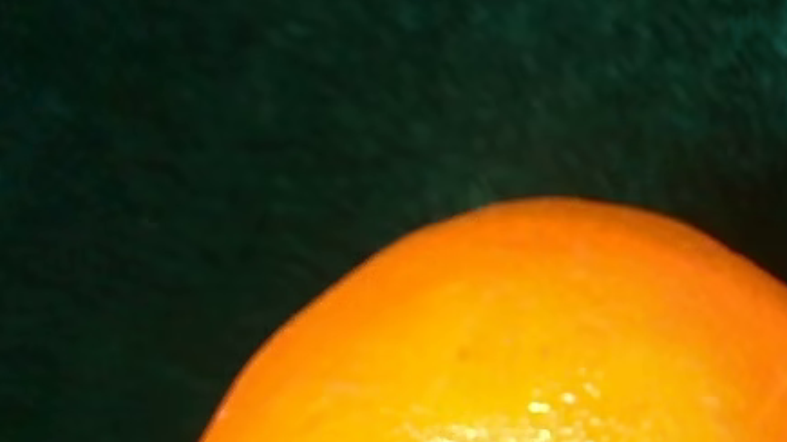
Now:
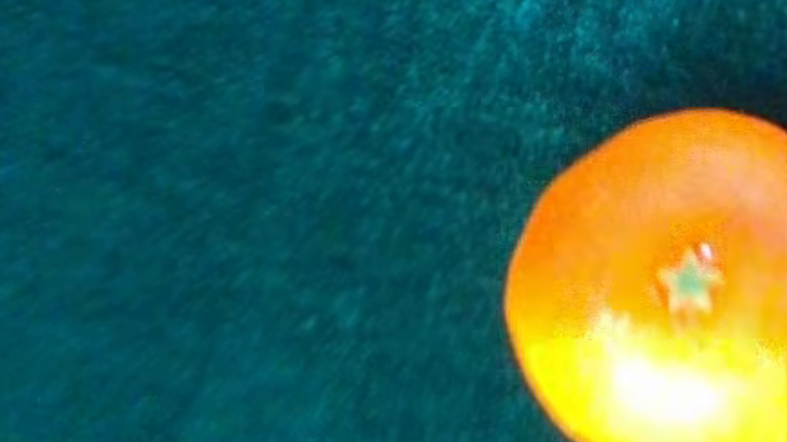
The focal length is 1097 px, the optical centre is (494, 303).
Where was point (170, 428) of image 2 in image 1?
out of view
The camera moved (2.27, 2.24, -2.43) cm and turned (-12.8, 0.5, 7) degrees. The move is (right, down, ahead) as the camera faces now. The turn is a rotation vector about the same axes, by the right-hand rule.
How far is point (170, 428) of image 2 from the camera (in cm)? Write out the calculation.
In image 1: out of view, so can't triangulate
Depth by eye ≈ 27.0 cm
